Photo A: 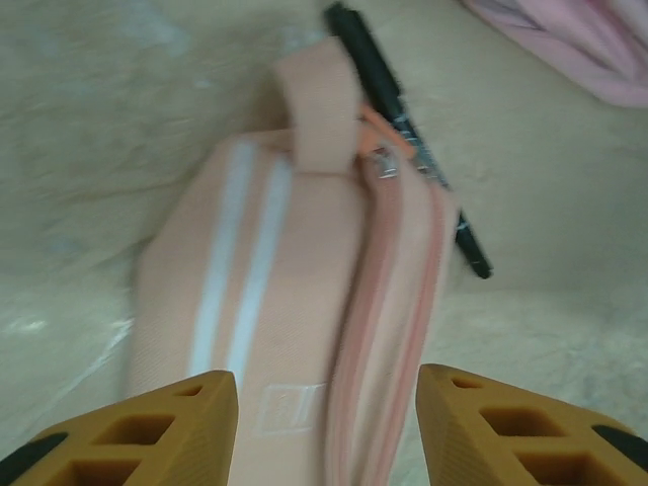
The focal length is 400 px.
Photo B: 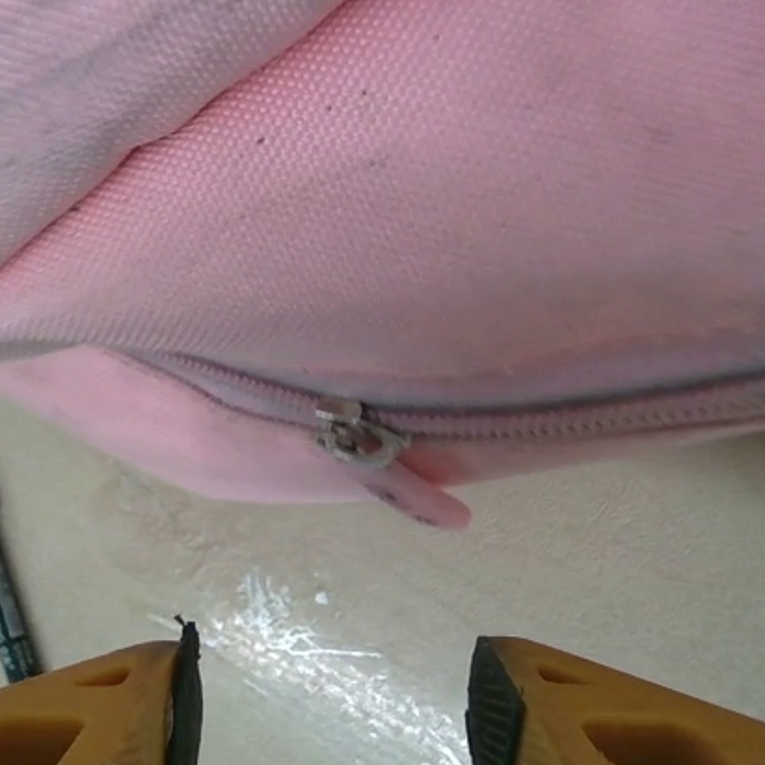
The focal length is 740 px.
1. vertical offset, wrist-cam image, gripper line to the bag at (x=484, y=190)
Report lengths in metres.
0.058 up
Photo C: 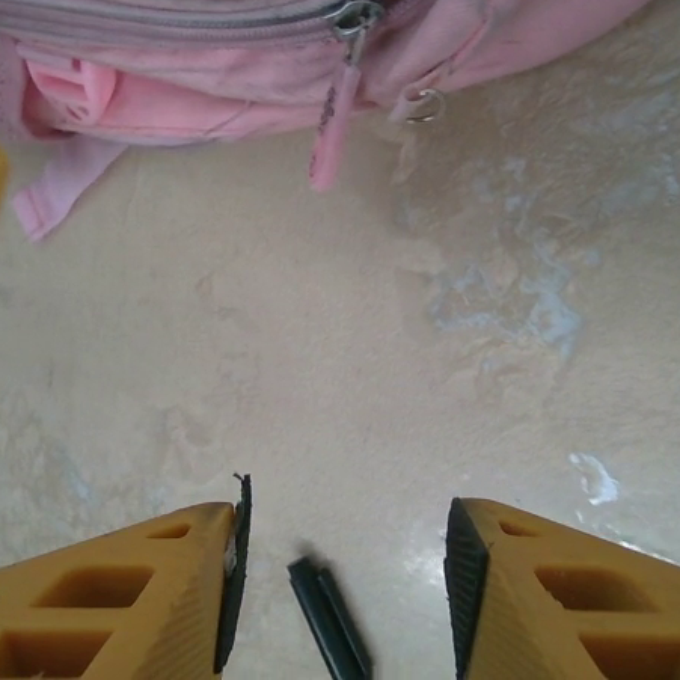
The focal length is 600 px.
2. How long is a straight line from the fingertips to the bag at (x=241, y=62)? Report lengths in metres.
0.120
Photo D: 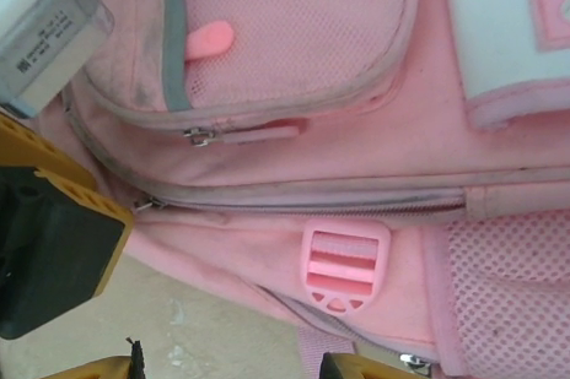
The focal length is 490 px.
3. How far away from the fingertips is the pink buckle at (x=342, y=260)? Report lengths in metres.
0.103
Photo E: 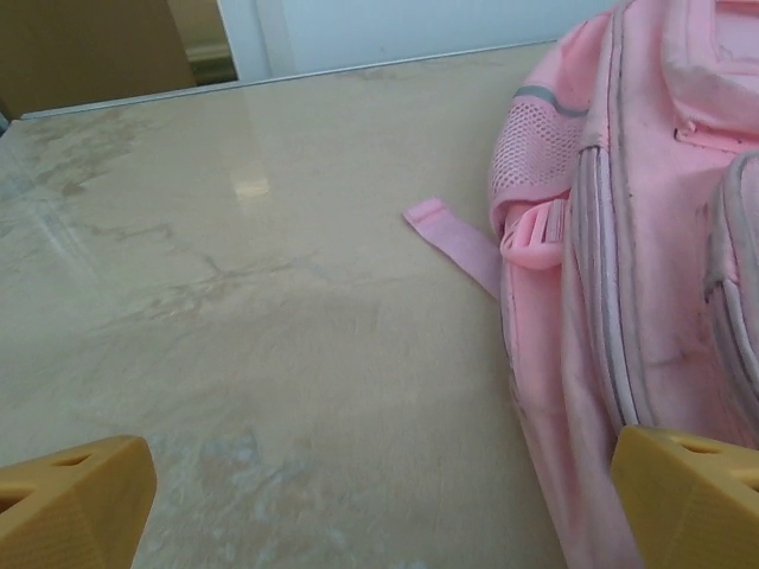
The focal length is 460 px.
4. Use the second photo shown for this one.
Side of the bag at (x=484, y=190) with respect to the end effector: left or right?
right
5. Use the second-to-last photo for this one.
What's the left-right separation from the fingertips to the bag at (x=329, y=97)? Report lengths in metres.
0.035 to the right
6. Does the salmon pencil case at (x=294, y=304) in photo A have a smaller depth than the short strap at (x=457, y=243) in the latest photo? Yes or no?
yes
